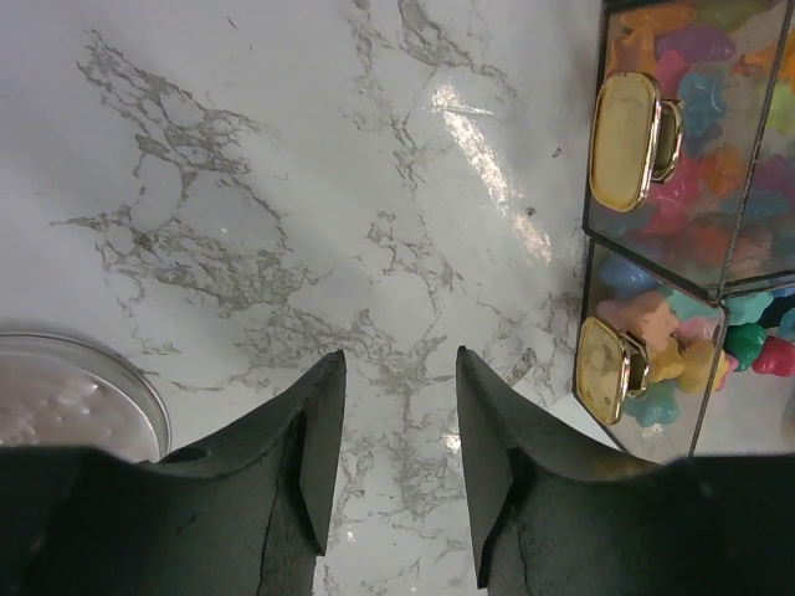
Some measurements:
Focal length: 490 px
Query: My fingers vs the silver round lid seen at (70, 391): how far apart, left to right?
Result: 0.108 m to the left
